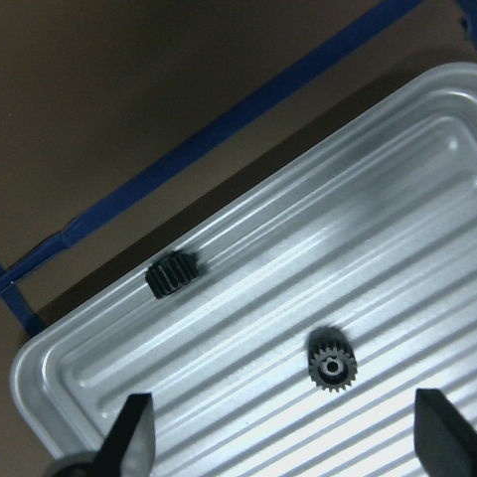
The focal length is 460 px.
- How wide should I open the fingers to get around the small black toothed bearing gear at (332, 368)? Answer in a sentence.
- Edge to edge, the small black toothed bearing gear at (332, 368) spans 2.1 centimeters.
